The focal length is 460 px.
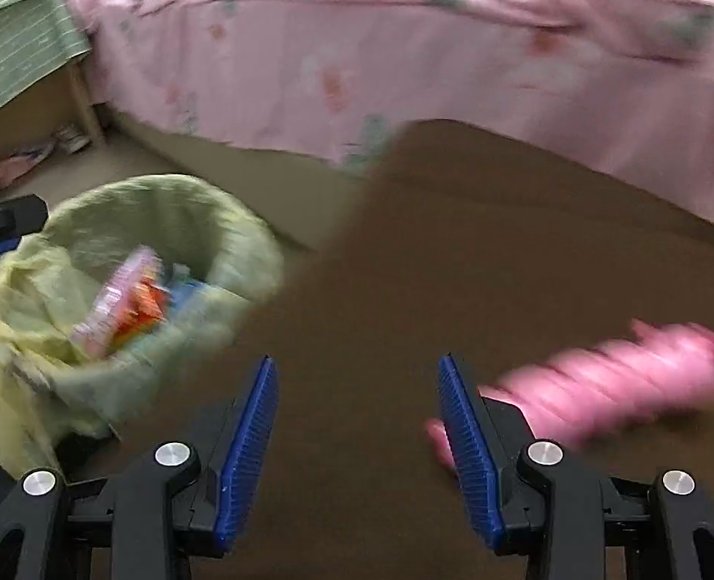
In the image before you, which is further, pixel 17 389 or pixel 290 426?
pixel 17 389

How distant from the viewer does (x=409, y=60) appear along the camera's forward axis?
0.48 m

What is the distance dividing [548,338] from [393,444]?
97mm

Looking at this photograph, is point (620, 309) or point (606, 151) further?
point (606, 151)

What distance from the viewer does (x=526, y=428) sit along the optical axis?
8.8cm

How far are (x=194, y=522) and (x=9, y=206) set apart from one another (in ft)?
0.59

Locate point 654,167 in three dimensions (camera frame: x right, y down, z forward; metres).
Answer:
(0.275, -0.108, 0.353)

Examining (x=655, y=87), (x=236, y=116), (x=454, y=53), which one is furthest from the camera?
(x=236, y=116)

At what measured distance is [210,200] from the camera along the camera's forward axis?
34.4 cm

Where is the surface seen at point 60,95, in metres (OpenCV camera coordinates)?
(-1.198, -0.754, 1.461)

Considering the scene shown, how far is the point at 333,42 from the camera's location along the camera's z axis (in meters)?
0.55

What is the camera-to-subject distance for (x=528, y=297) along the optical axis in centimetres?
24.0

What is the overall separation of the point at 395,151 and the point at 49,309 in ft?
1.02

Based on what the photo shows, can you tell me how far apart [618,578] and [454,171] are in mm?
272

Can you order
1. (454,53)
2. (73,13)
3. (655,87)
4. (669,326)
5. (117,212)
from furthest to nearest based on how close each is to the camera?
(73,13), (454,53), (117,212), (655,87), (669,326)

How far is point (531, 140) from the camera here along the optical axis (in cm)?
43.2

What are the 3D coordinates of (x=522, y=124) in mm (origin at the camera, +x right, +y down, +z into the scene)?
(169, -166, 430)

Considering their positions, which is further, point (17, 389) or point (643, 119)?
point (643, 119)

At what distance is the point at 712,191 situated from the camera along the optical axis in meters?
0.36

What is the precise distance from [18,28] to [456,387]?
166.6 cm

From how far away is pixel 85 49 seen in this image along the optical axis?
1.18 m

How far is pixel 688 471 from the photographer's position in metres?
0.17

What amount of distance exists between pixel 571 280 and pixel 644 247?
7.2 centimetres
